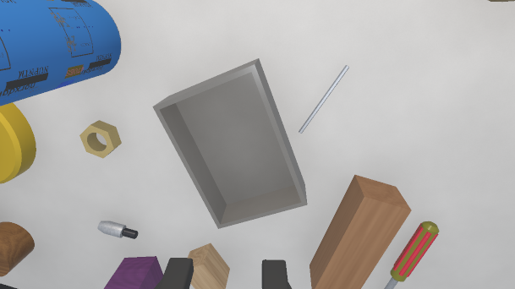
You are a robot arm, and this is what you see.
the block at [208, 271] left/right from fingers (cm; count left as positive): +3.3
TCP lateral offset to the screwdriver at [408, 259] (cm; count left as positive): -14.6
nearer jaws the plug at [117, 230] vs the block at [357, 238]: block
